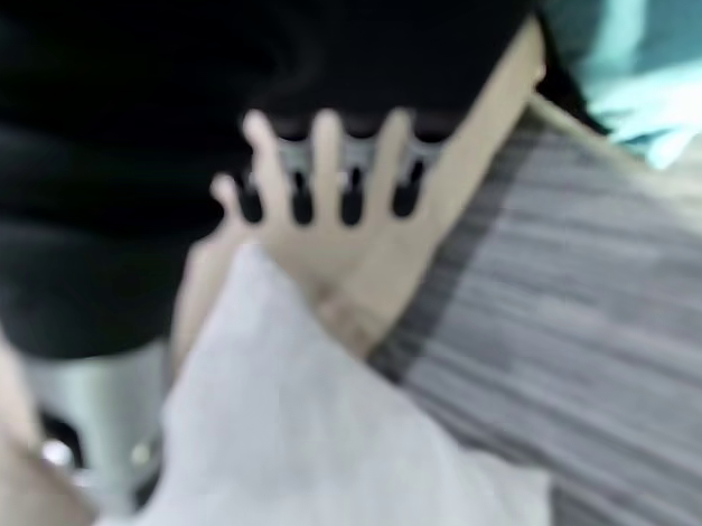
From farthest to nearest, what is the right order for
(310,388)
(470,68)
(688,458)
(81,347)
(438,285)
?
(438,285), (688,458), (310,388), (470,68), (81,347)

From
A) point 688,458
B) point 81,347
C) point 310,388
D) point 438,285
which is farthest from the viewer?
point 438,285

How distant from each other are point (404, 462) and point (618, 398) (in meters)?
0.300

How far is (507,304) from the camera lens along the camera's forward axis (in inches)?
19.80

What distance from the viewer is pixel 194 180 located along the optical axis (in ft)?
0.197

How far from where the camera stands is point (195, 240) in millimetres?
63

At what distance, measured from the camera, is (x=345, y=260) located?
1.258 ft

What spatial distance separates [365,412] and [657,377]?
35.9 cm

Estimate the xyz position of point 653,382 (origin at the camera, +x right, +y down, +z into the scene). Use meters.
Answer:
(0.330, 0.131, 0.397)

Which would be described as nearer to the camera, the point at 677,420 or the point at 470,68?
the point at 470,68

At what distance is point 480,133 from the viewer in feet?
1.779

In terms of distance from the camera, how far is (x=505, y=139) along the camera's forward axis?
2.230 ft

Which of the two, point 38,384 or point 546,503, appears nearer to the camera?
point 38,384

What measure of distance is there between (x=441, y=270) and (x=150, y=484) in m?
0.531

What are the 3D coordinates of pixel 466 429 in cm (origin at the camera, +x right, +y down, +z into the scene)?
(14.0, 20.3, 43.2)

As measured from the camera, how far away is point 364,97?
0.083 meters

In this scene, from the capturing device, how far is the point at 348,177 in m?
0.136

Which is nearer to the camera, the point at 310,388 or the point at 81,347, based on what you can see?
the point at 81,347

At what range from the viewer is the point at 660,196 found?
0.517m

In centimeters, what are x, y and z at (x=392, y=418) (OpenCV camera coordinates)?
(3.0, 11.5, 25.9)

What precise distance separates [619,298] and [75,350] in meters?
0.555

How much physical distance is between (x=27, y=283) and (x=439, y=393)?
0.477 metres

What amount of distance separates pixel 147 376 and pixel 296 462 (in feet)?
0.541
